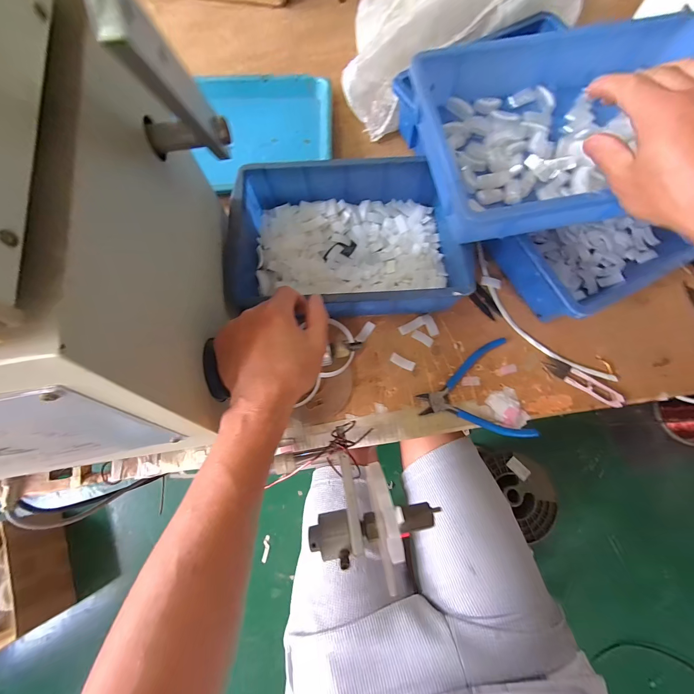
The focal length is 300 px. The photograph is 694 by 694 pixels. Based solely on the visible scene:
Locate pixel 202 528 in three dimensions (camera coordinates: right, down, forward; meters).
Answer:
(-0.097, 0.122, 0.200)

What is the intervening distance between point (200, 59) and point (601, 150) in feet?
2.29

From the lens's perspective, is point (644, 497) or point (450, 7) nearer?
point (450, 7)

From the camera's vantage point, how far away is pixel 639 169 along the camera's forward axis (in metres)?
0.23

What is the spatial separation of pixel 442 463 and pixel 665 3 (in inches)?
35.39

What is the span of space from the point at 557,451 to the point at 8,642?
174.5 centimetres

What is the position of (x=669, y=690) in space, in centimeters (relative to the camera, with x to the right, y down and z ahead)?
(91.5, 97.5, 84.5)

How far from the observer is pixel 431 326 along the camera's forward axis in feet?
1.36

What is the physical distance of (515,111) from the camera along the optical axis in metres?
0.40

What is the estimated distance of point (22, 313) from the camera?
12.6cm

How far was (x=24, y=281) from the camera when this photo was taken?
129 mm

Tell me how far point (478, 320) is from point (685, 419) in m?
1.14

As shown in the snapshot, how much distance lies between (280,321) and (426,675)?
0.41 metres

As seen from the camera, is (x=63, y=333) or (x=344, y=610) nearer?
(x=63, y=333)

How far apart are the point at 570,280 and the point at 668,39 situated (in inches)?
12.21

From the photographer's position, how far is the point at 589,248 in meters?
0.44

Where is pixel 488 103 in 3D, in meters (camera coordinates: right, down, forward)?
(0.191, -0.328, 0.401)

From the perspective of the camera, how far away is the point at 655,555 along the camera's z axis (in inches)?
37.92

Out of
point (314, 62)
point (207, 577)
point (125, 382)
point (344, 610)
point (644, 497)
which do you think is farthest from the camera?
point (644, 497)

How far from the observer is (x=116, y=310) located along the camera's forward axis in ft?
0.58

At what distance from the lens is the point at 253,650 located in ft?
3.00

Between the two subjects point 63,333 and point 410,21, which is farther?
point 410,21

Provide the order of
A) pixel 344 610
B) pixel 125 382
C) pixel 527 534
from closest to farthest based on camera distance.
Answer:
pixel 125 382, pixel 344 610, pixel 527 534
